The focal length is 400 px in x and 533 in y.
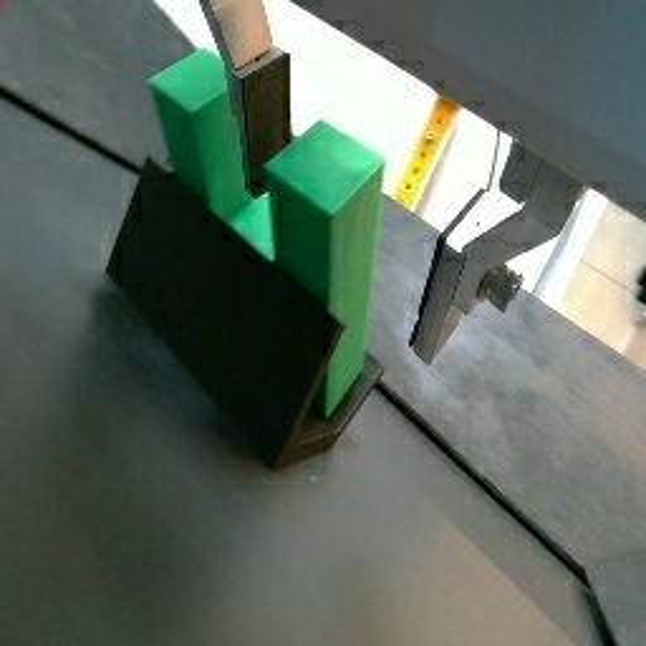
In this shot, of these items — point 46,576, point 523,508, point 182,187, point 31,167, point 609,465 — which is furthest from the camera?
point 609,465

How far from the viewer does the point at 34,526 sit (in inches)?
3.00

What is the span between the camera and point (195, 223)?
0.171 meters

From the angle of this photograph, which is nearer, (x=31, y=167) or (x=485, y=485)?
(x=31, y=167)

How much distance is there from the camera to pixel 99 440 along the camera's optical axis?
10.5 centimetres

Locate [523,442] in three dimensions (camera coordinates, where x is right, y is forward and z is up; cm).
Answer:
(18.2, 34.3, -7.7)

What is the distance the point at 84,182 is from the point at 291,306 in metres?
0.243

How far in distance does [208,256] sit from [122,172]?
1.106 ft

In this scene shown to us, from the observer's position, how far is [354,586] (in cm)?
12.3

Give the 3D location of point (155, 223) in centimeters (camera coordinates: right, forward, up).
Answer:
(-7.4, 18.3, 3.6)

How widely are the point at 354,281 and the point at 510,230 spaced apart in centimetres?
7.1

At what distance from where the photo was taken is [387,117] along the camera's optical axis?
59.8 centimetres

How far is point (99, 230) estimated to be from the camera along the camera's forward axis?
23.9cm

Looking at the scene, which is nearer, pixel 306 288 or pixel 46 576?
pixel 46 576

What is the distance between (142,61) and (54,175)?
302mm

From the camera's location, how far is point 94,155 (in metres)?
0.416

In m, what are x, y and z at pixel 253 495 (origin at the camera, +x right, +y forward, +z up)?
(-0.020, 0.128, -0.041)

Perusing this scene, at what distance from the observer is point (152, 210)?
18.4cm

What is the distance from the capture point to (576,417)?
1.176ft

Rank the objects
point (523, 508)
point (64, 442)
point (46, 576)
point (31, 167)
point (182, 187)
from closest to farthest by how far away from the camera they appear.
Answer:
1. point (46, 576)
2. point (64, 442)
3. point (182, 187)
4. point (31, 167)
5. point (523, 508)

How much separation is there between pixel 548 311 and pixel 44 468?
1.519 feet

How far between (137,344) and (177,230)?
0.043 meters

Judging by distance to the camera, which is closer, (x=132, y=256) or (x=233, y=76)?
(x=233, y=76)
